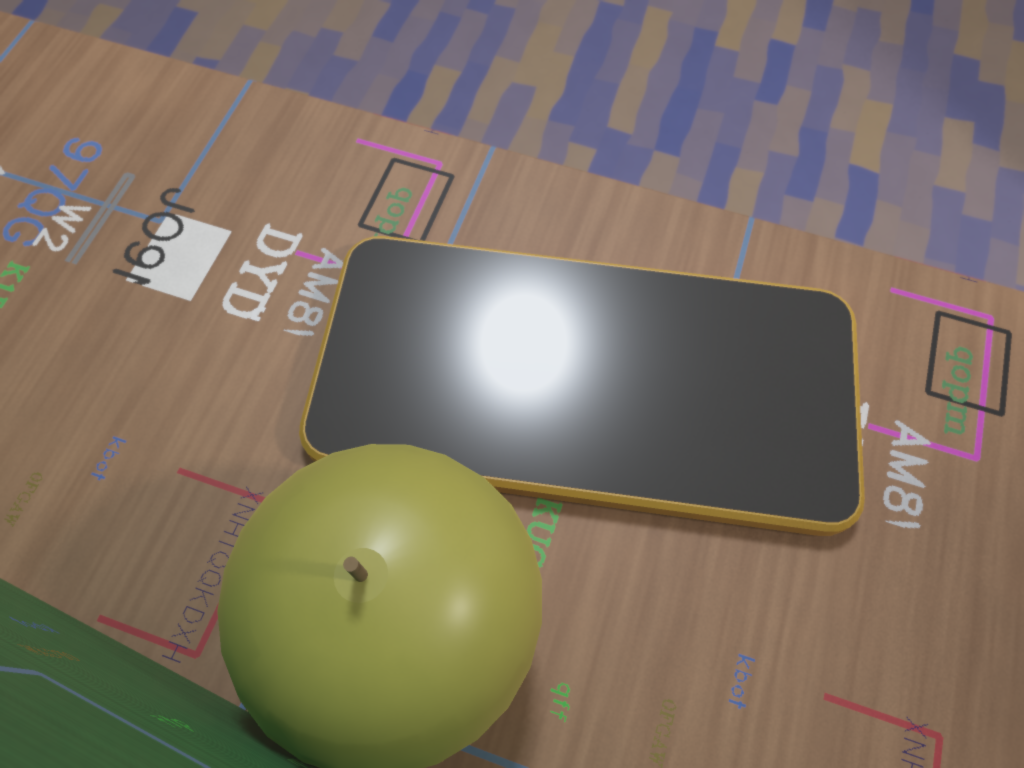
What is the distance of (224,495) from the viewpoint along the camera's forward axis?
0.691 feet

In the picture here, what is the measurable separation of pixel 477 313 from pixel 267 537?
98mm

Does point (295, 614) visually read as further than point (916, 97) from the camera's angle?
No

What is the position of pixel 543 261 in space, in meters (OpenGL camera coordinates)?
(0.009, 0.037, -0.232)

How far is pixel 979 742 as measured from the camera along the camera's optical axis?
187mm

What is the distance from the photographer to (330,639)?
137 mm

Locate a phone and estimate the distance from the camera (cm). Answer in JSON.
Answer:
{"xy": [598, 382], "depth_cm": 21.6}

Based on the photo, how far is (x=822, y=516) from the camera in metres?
0.201

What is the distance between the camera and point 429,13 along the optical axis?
152.0cm

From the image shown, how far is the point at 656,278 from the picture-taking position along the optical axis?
0.230 m

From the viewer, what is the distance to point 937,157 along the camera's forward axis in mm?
1381

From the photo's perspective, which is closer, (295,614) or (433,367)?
(295,614)

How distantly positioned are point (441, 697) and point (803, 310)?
0.152 metres

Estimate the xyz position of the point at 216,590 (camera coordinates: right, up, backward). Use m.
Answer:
(-0.076, -0.053, -0.200)

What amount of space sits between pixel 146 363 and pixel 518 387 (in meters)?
0.110

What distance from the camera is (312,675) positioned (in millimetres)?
137
